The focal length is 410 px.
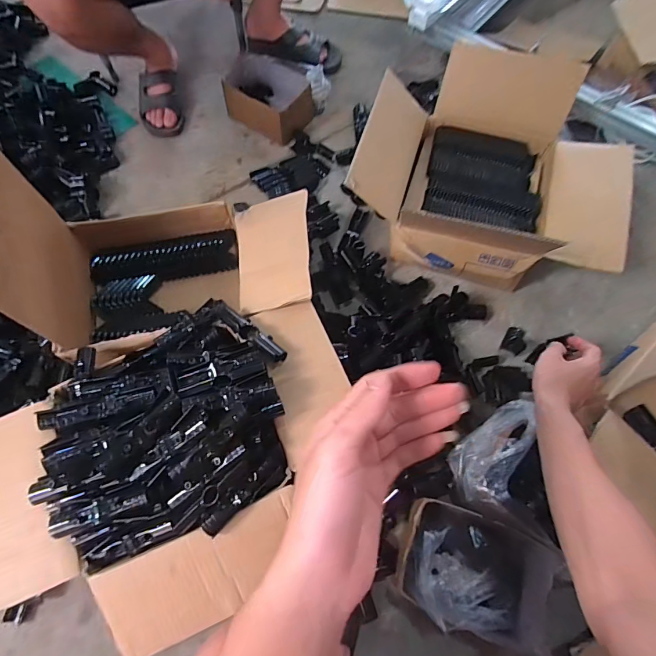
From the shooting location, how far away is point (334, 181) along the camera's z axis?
3.187 feet

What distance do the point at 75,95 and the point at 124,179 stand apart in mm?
295

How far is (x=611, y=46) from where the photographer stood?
3.456 ft

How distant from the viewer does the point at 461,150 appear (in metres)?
0.891

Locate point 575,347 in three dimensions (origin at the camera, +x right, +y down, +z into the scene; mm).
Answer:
(379, 29, 643)

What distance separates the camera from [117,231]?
834 mm

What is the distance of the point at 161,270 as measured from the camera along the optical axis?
2.863 feet

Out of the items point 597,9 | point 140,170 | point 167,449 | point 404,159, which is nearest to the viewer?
point 167,449

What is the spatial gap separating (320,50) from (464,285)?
30.20 inches

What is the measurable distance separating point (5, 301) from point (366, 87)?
3.181ft

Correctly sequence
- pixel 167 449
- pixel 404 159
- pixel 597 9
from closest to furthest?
1. pixel 167 449
2. pixel 404 159
3. pixel 597 9

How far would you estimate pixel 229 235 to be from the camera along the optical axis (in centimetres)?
88.4

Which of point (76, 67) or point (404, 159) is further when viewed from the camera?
point (76, 67)

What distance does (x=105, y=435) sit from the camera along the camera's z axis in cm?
56.6

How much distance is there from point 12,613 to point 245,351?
0.548 m

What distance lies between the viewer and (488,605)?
643mm

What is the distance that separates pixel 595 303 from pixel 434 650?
0.706m

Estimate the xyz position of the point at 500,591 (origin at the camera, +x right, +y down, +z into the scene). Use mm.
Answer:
(269, 411, 656)

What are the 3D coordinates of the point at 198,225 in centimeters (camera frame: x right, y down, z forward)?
(-27.3, -21.6, 86.0)

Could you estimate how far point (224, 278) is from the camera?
34.62 inches

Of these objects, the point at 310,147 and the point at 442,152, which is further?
the point at 310,147

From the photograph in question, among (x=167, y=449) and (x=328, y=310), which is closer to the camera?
(x=167, y=449)

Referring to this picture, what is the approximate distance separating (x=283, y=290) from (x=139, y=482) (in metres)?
0.359
